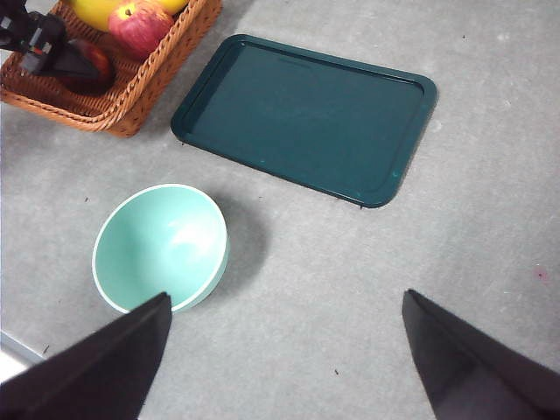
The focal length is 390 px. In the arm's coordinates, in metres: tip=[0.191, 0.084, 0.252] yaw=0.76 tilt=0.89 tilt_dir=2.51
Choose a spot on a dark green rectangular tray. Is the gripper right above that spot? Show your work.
Dark green rectangular tray: at (306, 114)
Where the gripper would land: (346, 378)
Gap right in the image ≈ -0.025 m
Gap up in the image ≈ 0.268 m
Image right, in the arm's axes = (cos(yaw), sin(yaw)) = (cos(0.76), sin(0.76)) = (0.725, 0.689)
Image up, in the arm's axes = (-sin(yaw), cos(yaw)) = (-0.689, 0.725)
Move = gap right * image right + gap up * image up = -0.025 * (0.725, 0.689) + 0.268 * (-0.689, 0.725) = (-0.203, 0.177) m
Goal = tip + move = (0.191, 0.084) + (-0.203, 0.177) = (-0.012, 0.261) m
Length of the move = sqrt((-0.203)^2 + 0.177^2) = 0.269 m
Lined up (within 0.02 m)? 0.269 >= 0.02, so no
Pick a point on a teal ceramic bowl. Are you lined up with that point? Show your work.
Teal ceramic bowl: at (161, 248)
Where the gripper would land: (346, 378)
Gap right in the image ≈ -0.176 m
Gap up in the image ≈ 0.121 m
Image right, in the arm's axes = (cos(yaw), sin(yaw)) = (cos(0.76), sin(0.76)) = (0.725, 0.689)
Image up, in the arm's axes = (-sin(yaw), cos(yaw)) = (-0.689, 0.725)
Move = gap right * image right + gap up * image up = -0.176 * (0.725, 0.689) + 0.121 * (-0.689, 0.725) = (-0.211, -0.034) m
Goal = tip + move = (0.191, 0.084) + (-0.211, -0.034) = (-0.020, 0.050) m
Length of the move = sqrt((-0.211)^2 + (-0.034)^2) = 0.214 m
Lined up (within 0.02 m)? 0.214 >= 0.02, so no
